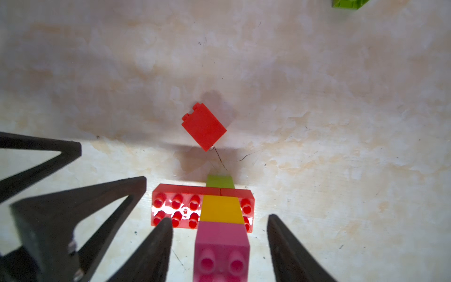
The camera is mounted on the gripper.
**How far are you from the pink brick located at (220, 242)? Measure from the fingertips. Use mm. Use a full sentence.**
Measured from the fingertips, the pink brick located at (220, 242) is 8 mm away.

